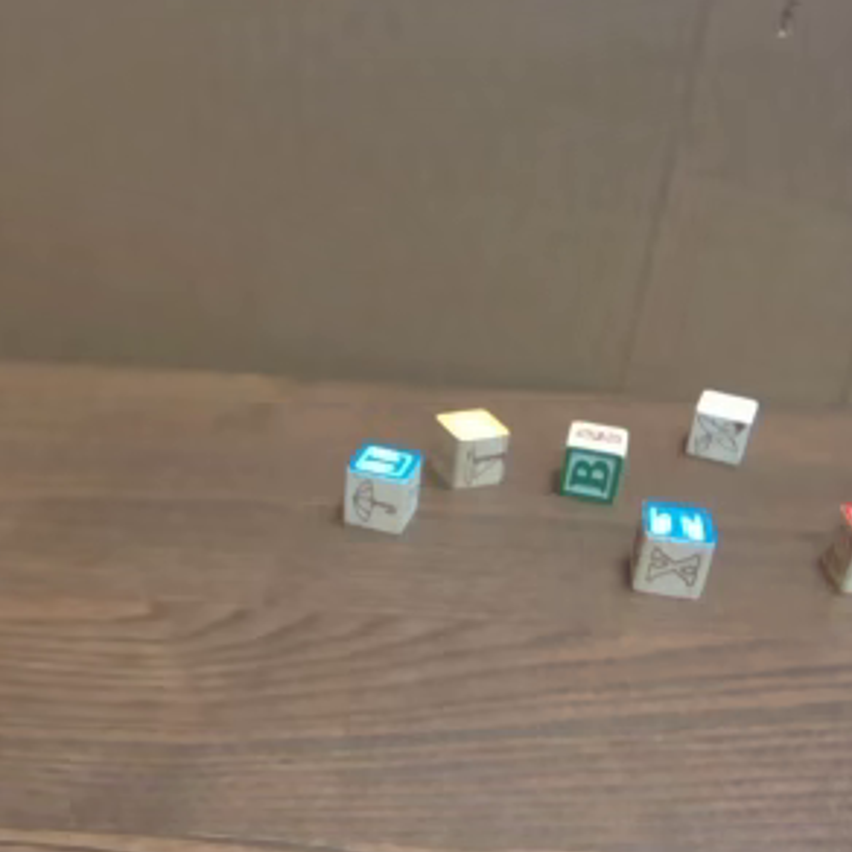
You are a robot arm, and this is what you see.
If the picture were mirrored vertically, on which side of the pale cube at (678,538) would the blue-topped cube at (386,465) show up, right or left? left
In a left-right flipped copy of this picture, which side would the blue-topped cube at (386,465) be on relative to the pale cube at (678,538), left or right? right
